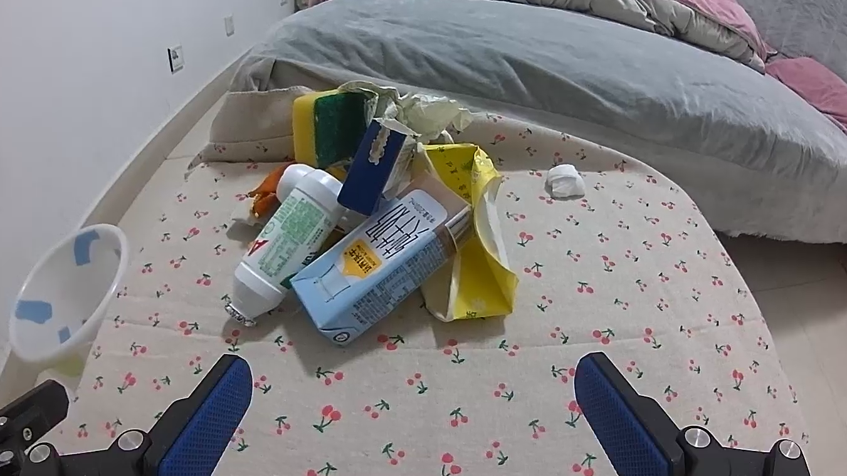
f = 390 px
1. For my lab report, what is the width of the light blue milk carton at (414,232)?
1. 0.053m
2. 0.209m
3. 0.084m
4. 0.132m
1.
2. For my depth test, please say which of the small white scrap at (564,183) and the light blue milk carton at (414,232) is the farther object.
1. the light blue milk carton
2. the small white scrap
2.
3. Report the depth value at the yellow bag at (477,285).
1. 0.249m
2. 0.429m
1.
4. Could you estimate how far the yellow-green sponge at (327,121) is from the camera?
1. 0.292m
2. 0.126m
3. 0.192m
1.
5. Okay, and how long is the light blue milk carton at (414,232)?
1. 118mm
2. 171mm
1.
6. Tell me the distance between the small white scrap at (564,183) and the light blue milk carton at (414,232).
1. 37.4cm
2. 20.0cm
2.
